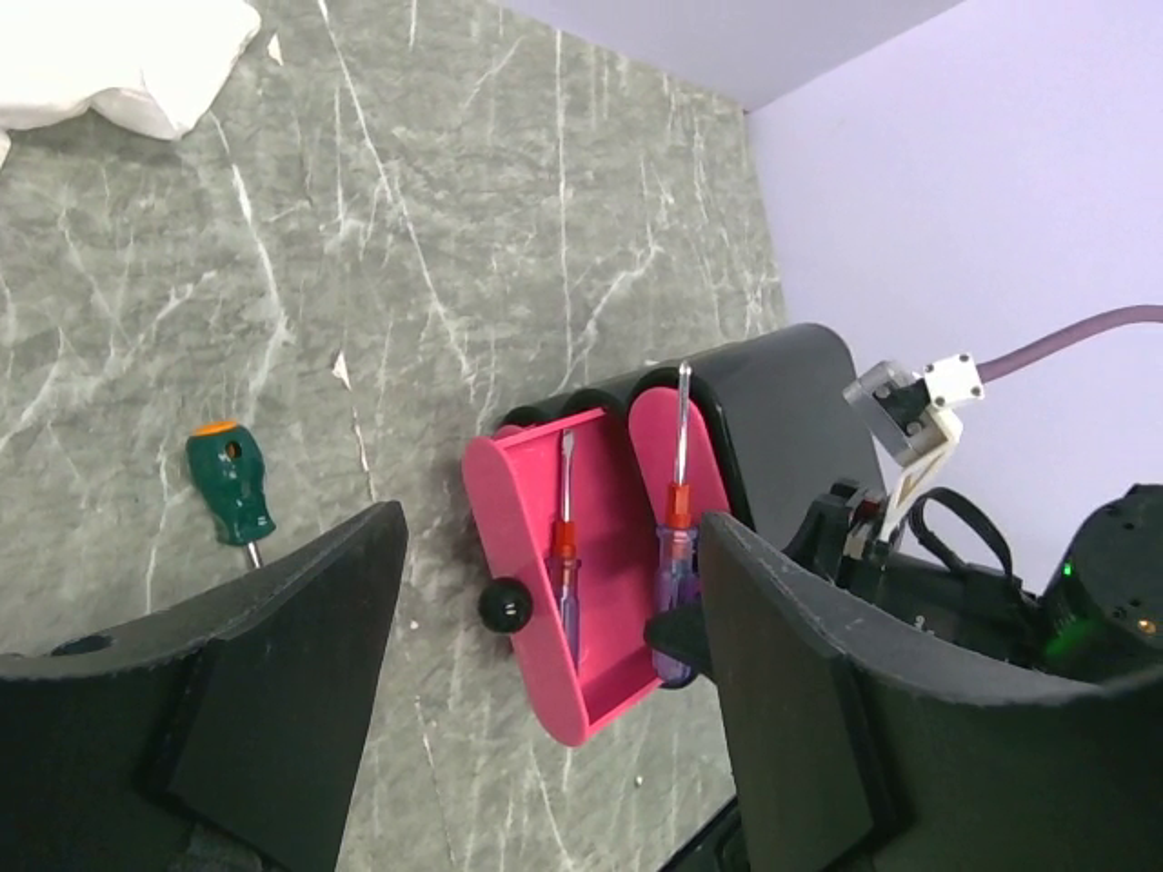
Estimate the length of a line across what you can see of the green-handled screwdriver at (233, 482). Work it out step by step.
True size ≈ 6.1 cm
Endpoints: (208, 424), (257, 539)
Size in the image = √((257 − 208)² + (539 − 424)²) = 125 px
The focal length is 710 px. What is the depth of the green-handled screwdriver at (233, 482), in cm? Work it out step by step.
Distance from the camera = focal length × true size / size in the image = 710 × 6.1 / 125 = 34.6 cm
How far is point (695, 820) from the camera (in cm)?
59.7
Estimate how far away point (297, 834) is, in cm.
9.6
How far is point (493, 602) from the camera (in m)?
0.372
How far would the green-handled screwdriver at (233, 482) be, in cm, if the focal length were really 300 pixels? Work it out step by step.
Distance from the camera = focal length × true size / size in the image = 300 × 6.1 / 125 = 14.6 cm
